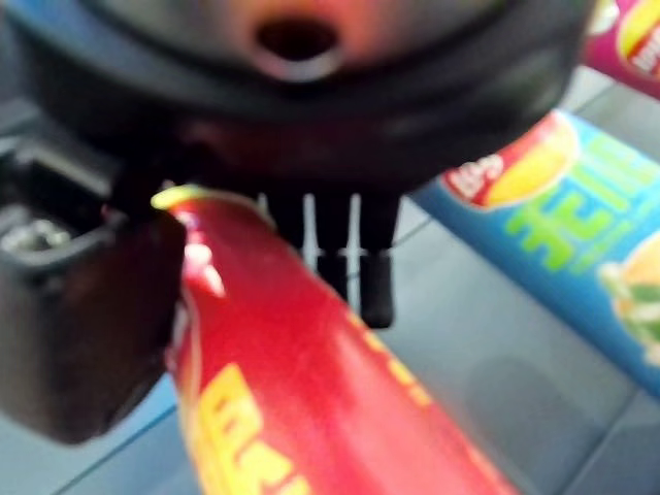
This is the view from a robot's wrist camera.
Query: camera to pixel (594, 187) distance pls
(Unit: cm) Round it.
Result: 11 centimetres.
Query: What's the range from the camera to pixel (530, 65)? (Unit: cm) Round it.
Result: 5 centimetres.
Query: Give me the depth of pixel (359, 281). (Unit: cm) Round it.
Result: 12 centimetres.
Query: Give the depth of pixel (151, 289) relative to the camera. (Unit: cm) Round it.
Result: 7 centimetres.
